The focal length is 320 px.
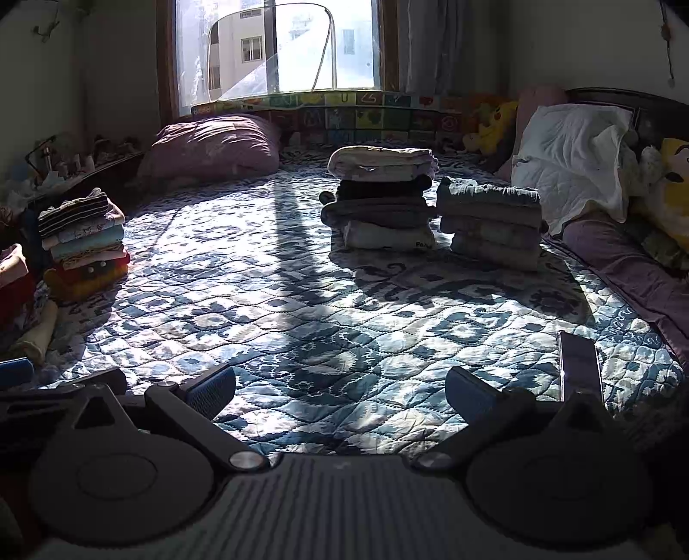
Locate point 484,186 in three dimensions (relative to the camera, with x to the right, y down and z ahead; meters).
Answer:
(0.296, -0.213, 0.584)

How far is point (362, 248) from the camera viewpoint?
2.285 feet

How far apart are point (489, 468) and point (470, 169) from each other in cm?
168.3

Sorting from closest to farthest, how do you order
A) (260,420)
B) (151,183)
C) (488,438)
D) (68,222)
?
1. (488,438)
2. (260,420)
3. (68,222)
4. (151,183)

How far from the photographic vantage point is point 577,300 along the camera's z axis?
1.660 ft

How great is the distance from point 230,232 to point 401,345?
22.41 inches

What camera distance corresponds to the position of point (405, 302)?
1.715 ft

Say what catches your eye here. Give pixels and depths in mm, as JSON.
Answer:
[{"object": "dark phone", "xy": [578, 370], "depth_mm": 353}]

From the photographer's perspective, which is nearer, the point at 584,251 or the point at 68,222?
the point at 68,222

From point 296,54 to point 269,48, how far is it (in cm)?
18.1

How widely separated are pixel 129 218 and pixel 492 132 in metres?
1.881

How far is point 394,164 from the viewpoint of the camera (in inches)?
26.06

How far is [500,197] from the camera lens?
568 mm

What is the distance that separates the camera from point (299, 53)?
150.0 centimetres

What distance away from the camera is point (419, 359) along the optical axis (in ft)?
1.348

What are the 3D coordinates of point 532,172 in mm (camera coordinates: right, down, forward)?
(639, -393, 872)

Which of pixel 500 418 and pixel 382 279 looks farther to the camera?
pixel 382 279

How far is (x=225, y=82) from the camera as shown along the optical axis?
1563 millimetres
